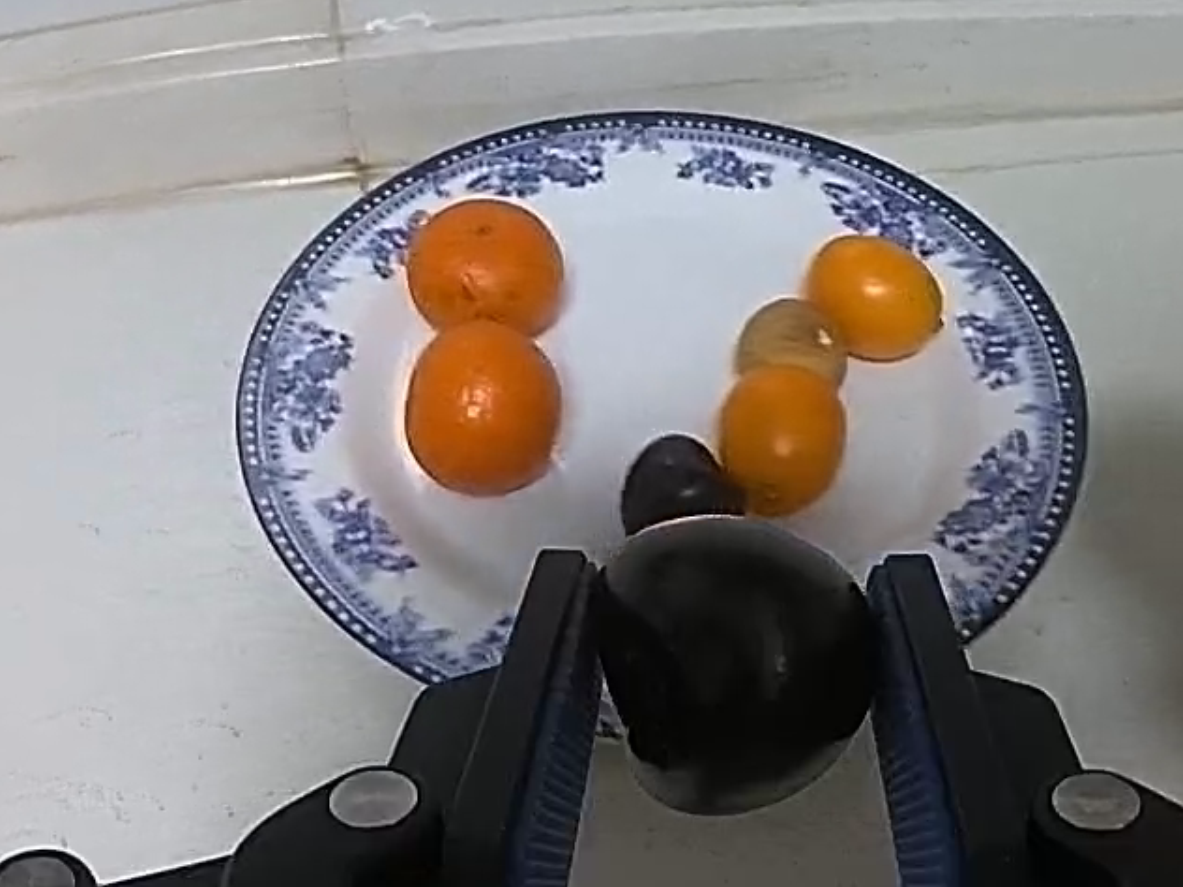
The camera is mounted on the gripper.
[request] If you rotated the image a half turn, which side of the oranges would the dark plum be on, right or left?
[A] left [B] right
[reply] A
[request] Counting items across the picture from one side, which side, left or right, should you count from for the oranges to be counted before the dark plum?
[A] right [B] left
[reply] B
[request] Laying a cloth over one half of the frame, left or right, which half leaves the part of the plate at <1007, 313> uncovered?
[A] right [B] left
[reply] B
